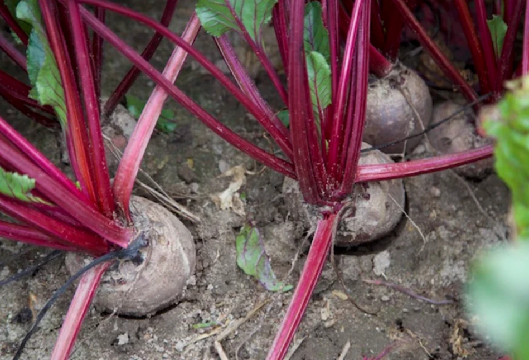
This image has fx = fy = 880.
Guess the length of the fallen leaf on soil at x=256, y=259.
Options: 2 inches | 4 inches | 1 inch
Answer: 2 inches
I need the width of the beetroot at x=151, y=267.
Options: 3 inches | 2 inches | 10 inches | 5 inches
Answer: 3 inches
